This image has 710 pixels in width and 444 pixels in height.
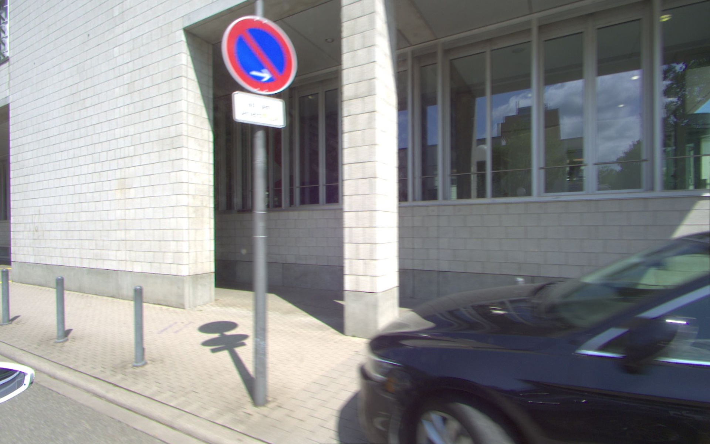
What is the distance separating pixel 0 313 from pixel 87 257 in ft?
6.45

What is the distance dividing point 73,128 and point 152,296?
15.5 ft

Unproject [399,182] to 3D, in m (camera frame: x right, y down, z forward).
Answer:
(0.60, -0.62, 4.97)

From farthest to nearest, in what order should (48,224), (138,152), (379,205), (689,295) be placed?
(48,224) → (138,152) → (379,205) → (689,295)

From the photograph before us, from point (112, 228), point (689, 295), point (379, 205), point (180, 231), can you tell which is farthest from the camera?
point (112, 228)

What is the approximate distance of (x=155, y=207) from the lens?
6.85m

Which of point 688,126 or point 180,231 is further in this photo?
point 688,126

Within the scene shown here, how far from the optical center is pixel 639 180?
6528mm

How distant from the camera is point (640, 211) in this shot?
210 inches

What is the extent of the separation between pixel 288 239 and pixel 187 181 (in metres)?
2.75

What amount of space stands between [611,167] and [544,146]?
139 cm

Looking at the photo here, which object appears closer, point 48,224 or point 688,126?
point 688,126

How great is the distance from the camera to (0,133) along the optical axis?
524 inches

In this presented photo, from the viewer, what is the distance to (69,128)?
852cm

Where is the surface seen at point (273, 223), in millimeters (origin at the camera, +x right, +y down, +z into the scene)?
(-2006, -130, 8820)

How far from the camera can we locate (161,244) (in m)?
6.76

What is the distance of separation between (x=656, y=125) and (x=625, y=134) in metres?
1.15

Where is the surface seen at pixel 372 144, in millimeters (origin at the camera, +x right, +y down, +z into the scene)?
(217, -1020, 4566)

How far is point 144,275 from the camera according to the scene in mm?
7005

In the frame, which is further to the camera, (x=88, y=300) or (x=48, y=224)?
(x=48, y=224)

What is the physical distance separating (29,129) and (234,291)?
7163 mm

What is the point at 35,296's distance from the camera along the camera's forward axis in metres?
7.74

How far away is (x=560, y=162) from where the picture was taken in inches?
271
